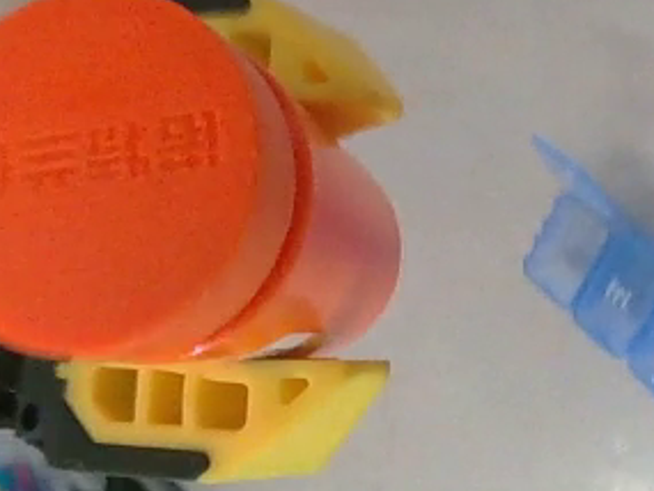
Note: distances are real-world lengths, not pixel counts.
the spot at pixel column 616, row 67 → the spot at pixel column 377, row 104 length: 18.6 cm
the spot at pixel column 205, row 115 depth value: 11.5 cm
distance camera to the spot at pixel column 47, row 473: 79.2 cm
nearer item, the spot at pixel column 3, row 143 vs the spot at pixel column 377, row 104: the spot at pixel column 3, row 143
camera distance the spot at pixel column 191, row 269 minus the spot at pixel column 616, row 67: -22.7 cm
